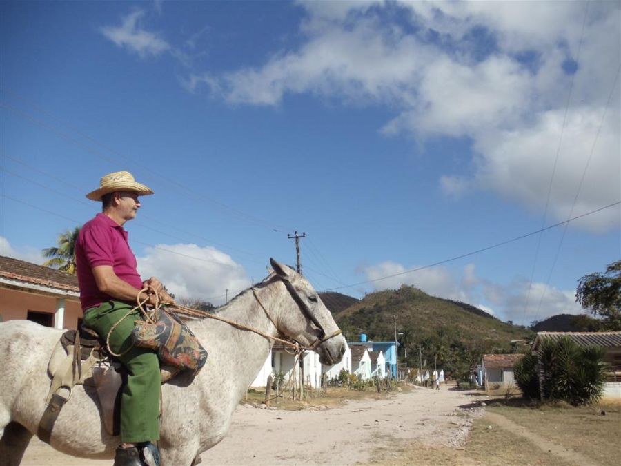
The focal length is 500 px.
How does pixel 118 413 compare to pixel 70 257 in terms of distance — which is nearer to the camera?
pixel 118 413

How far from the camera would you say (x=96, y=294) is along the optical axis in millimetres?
3424

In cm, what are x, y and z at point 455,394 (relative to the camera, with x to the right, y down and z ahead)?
(1310, 1463, 4509)

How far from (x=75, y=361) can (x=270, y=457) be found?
26.3 feet

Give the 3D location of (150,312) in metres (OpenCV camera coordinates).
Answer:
(-1.12, 0.56, 3.50)

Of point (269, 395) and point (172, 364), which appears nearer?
point (172, 364)

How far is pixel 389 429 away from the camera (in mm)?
15633

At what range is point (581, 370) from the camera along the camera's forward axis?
23594 millimetres

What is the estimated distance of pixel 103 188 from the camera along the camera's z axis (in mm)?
3652

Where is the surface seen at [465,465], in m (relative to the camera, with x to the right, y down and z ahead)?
(2.90, 4.35, 9.30)

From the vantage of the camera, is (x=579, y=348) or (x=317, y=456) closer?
(x=317, y=456)

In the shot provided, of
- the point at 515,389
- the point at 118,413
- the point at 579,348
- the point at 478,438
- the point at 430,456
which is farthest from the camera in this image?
the point at 515,389

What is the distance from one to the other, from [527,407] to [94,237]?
2598 cm

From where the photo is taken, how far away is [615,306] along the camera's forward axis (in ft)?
146

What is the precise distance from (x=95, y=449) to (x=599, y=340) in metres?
31.7

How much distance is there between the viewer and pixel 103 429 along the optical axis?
3223 millimetres

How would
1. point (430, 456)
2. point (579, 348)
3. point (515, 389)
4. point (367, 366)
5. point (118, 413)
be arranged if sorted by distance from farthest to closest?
point (367, 366), point (515, 389), point (579, 348), point (430, 456), point (118, 413)

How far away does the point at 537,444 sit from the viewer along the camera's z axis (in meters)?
12.3

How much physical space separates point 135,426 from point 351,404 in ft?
94.8

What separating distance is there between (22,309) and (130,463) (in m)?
13.7

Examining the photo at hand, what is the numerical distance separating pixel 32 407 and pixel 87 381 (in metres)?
0.35

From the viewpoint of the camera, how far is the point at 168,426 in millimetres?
3328

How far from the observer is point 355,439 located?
1298 centimetres
